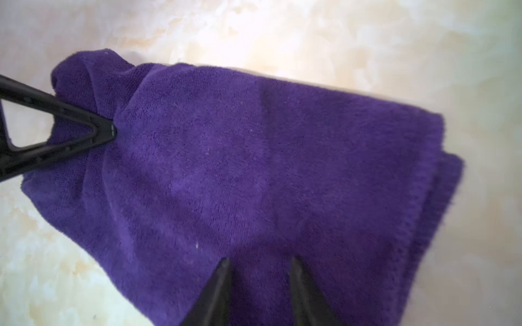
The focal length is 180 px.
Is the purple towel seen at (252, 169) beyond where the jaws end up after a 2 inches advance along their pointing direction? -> Nope
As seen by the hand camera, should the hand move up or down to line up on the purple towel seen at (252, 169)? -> up
